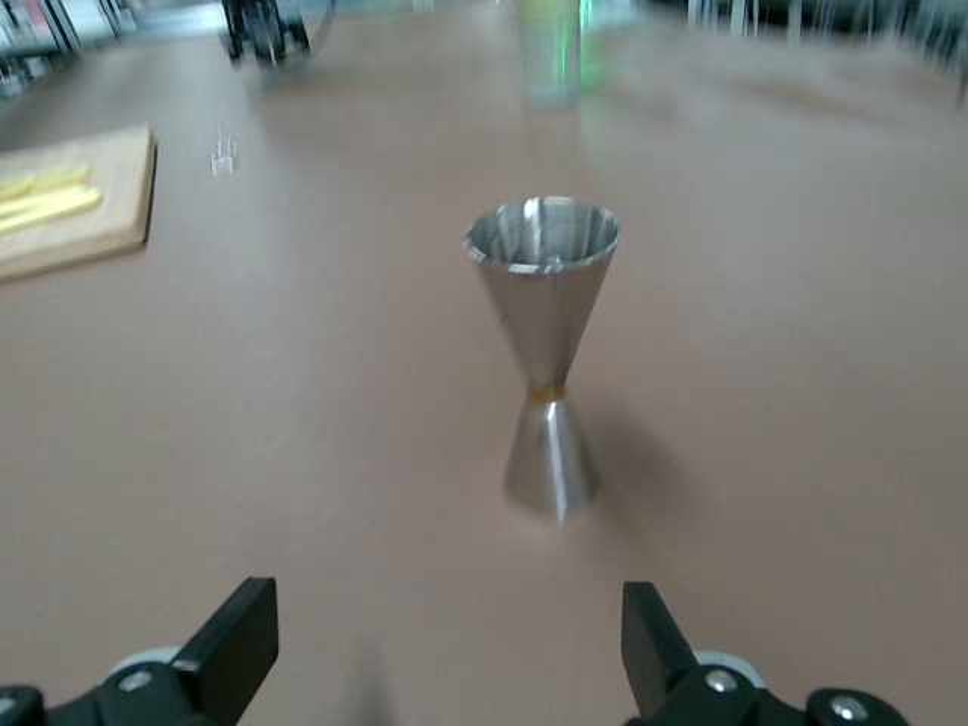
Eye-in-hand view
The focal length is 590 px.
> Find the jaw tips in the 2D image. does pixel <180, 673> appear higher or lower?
lower
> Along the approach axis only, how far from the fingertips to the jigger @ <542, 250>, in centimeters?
3.7
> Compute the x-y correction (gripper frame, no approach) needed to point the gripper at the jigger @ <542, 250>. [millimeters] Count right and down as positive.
[28, -98]
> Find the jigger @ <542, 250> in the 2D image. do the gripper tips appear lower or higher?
lower
